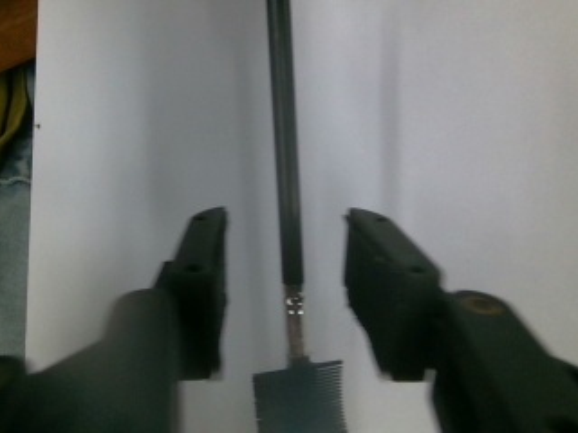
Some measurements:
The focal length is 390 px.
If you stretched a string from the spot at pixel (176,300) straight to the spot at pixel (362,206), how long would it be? 9.7 centimeters
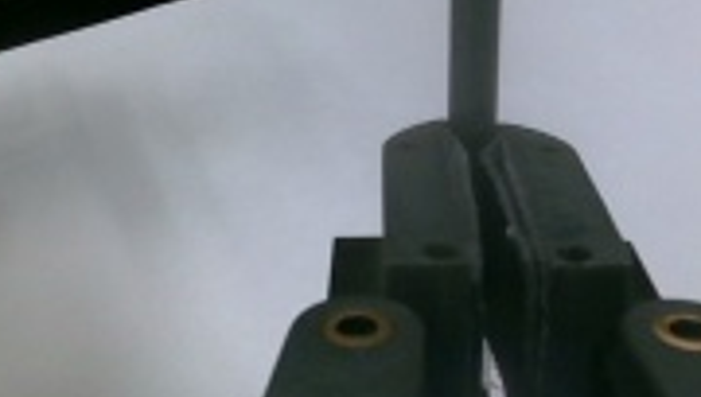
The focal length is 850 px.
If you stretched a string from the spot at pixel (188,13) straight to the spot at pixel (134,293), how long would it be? 25.0 centimeters
